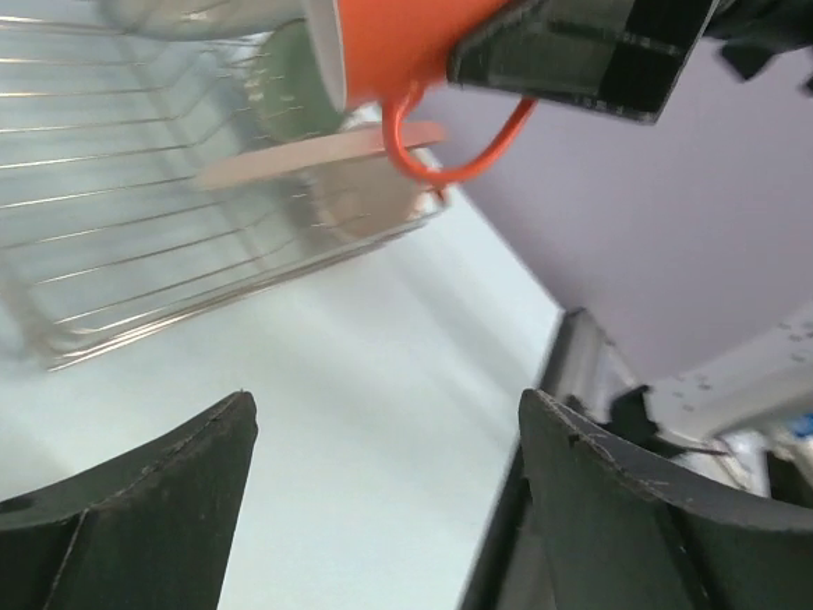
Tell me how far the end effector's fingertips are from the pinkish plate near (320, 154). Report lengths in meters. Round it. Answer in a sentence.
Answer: I estimate 0.26 metres.
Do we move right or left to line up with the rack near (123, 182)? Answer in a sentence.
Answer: I'd say left.
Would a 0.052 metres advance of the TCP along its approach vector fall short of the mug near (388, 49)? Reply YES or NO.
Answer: YES
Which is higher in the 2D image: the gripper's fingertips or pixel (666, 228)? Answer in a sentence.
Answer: Pixel (666, 228) is higher in the 2D image.
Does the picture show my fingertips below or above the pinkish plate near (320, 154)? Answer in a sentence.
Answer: The fingertips appear below the pinkish plate near (320, 154) in the picture.
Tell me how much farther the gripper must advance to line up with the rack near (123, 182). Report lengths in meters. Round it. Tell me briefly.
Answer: 0.31 metres ahead.
